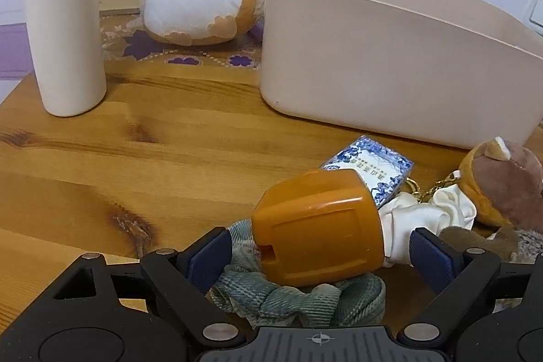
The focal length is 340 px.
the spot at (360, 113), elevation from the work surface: 2.4 cm
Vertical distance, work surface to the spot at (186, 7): 6.0 cm
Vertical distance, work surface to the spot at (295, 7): 10.2 cm
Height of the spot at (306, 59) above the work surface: 6.4 cm
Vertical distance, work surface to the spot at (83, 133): 0.0 cm
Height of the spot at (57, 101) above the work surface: 1.6 cm
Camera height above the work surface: 17.2 cm
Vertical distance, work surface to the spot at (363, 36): 9.3 cm
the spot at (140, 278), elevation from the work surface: 8.1 cm
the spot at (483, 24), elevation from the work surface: 9.0 cm
